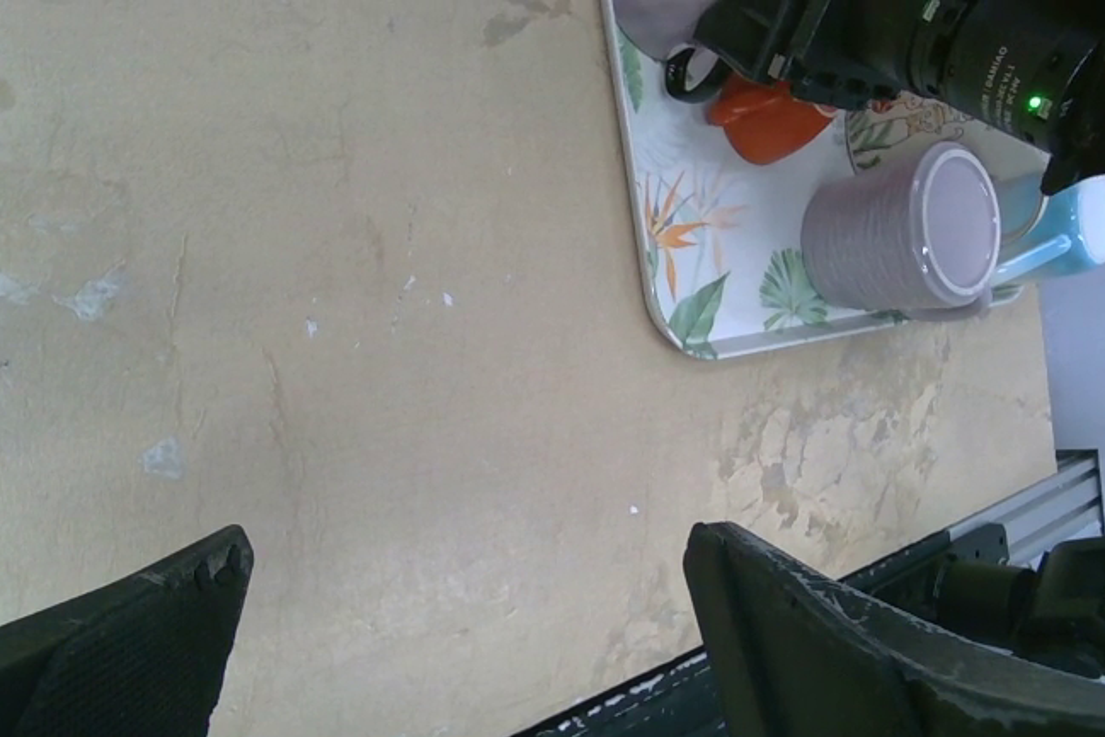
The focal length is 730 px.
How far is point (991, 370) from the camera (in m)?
0.645
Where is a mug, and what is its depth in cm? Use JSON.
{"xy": [899, 222], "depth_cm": 43.5}
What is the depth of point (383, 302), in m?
0.352
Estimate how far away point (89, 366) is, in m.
0.288
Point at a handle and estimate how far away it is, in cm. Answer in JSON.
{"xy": [1013, 268], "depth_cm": 55.0}
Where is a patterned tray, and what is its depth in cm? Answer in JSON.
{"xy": [734, 302], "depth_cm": 47.0}
